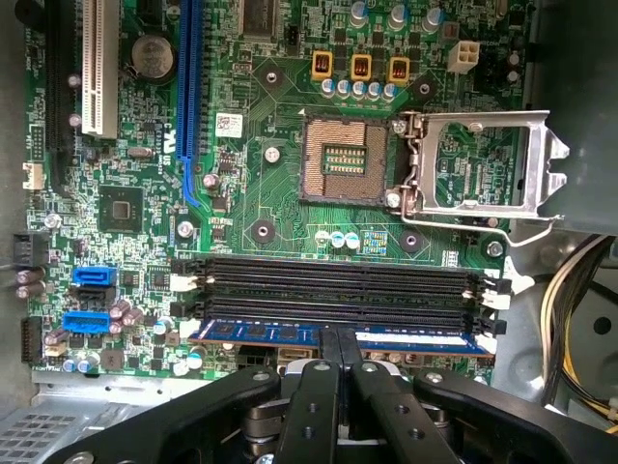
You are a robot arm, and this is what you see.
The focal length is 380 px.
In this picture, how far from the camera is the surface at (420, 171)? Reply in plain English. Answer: 18.3 cm or so.
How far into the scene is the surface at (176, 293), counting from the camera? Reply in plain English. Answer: Somewhere near 18.4 cm.
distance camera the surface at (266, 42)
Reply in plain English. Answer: 18.3 cm from the camera.
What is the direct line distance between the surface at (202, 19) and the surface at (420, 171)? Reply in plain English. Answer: Straight line: 12.7 cm.
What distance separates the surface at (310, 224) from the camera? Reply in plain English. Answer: I'd estimate 19.3 cm.
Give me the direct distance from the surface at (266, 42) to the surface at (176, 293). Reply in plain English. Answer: Roughly 12.9 cm in a straight line.
